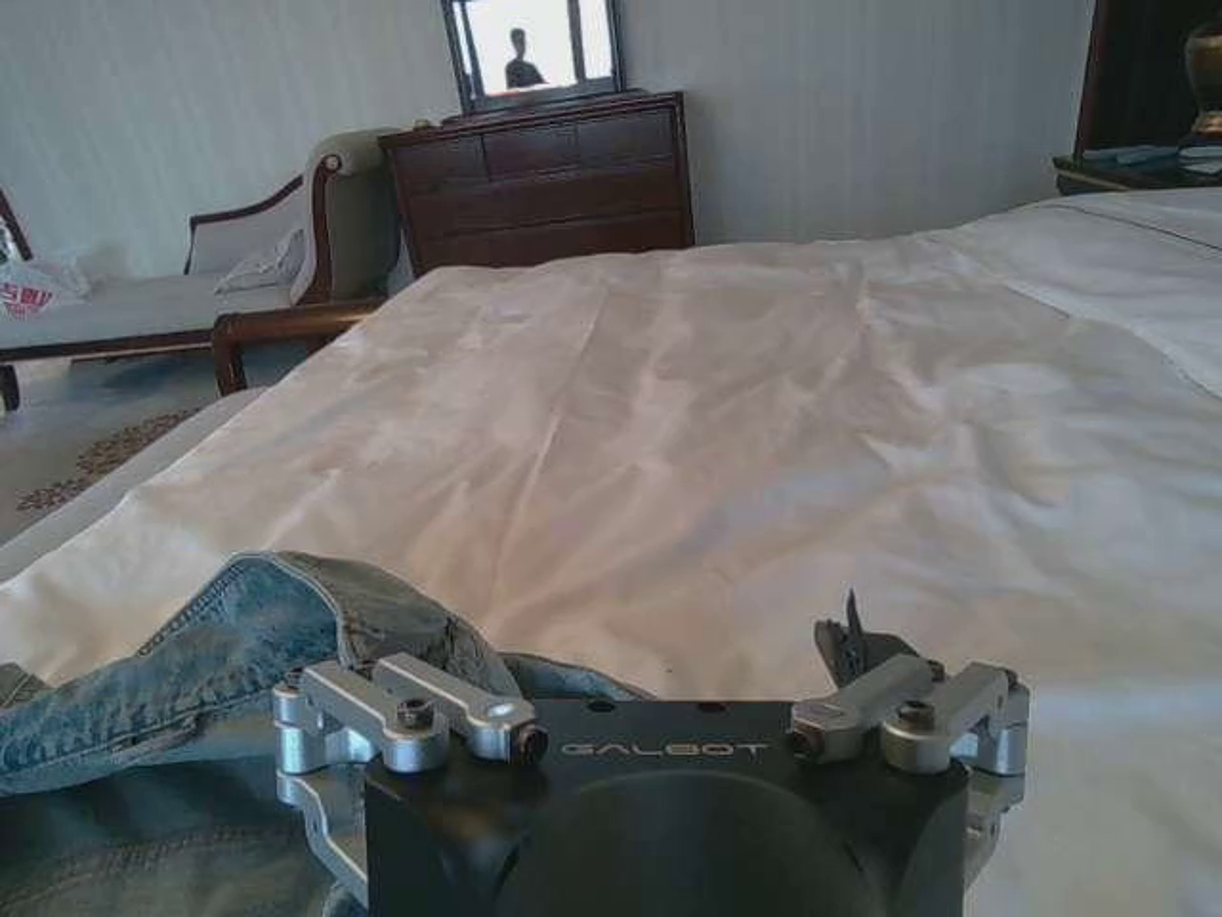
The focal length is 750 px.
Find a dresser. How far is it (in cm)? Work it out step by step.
Pixel: (531, 186)
Edges: (398, 199), (687, 166)
Size in pixels = sqrt((687 - 398)^2 + (199 - 166)^2) = 291 px
Physical size: about 113.1 cm
Depth = focal length * physical size / size in pixels = 750 * 113.1 / 291 = 291.5 cm
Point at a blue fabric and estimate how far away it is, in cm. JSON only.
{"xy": [90, 826], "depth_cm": 37.9}
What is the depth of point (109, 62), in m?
3.26
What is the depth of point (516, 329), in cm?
112.0
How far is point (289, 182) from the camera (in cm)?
335.5
